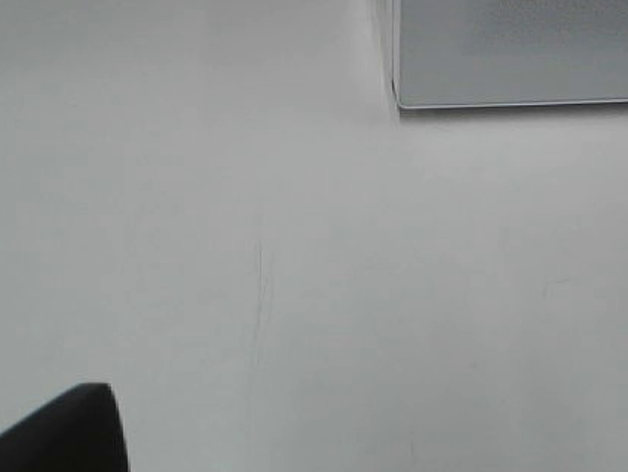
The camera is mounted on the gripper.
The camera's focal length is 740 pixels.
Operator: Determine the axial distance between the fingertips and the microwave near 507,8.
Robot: 38.9 cm
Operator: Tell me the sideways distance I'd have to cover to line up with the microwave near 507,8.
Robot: 5.9 cm to the right
